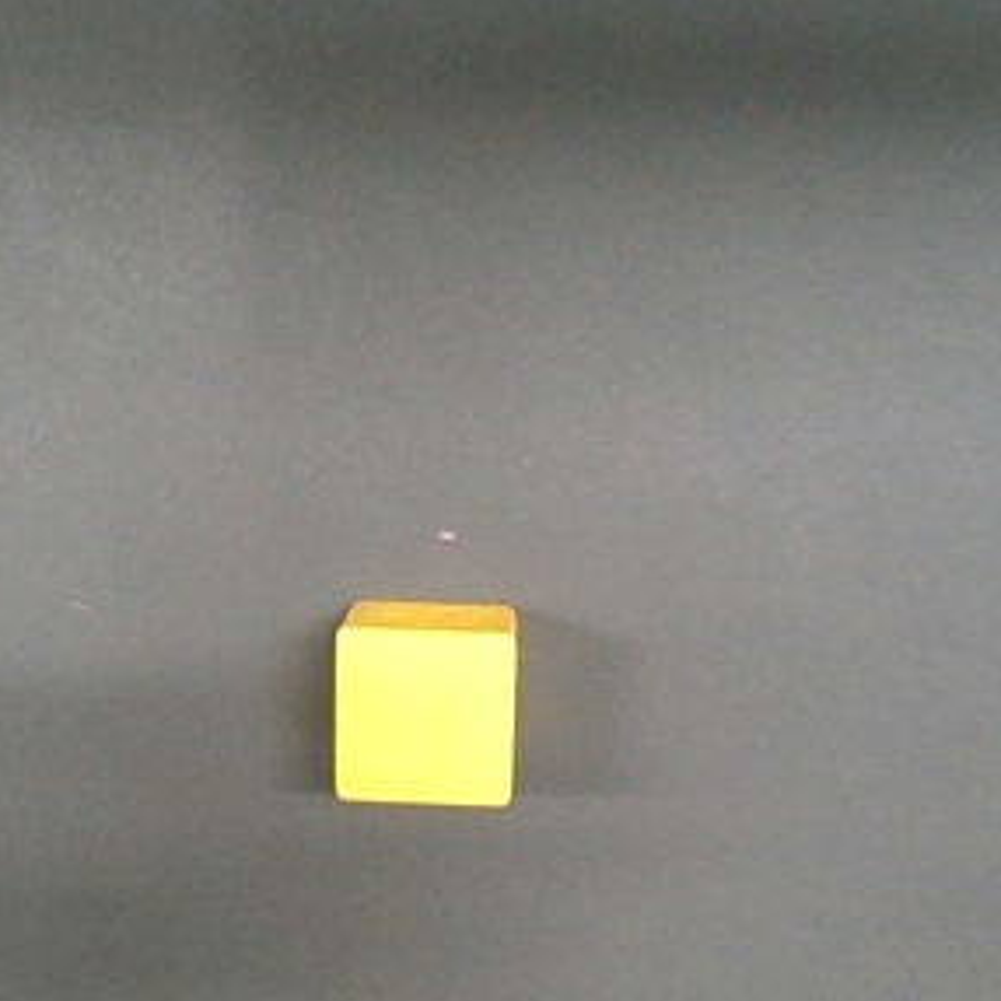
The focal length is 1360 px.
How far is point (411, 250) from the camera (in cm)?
40.3
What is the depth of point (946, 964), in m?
0.438
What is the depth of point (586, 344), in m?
0.407
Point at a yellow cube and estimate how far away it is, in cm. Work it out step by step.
Location: (428, 670)
Edges: (337, 705), (512, 705)
Apparent size = 512 - 337 = 175 px
Actual size ≈ 4.9 cm
Depth = focal length · actual size / apparent size = 1360 · 4.9 / 175 = 38.1 cm
